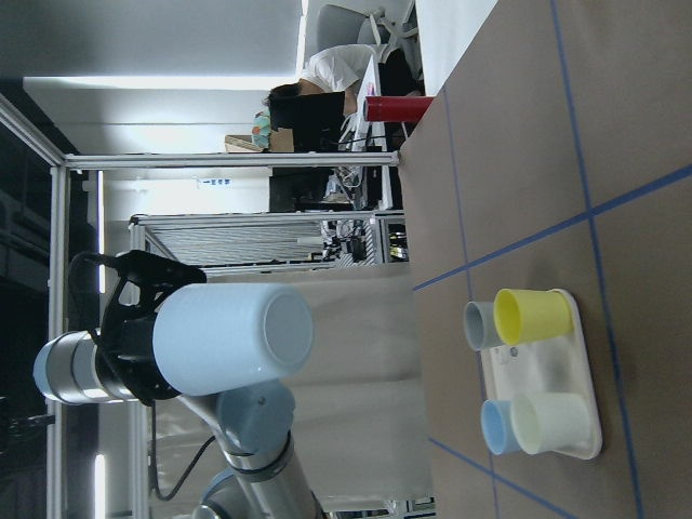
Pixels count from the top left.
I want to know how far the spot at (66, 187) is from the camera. 130.4 cm
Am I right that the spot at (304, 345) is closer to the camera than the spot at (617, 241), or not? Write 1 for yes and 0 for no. 1
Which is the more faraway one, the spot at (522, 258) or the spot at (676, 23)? the spot at (522, 258)
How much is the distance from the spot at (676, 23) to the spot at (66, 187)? 133.7 cm
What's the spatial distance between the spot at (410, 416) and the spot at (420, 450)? 12.1 cm
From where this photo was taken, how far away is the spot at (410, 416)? 186.8 cm
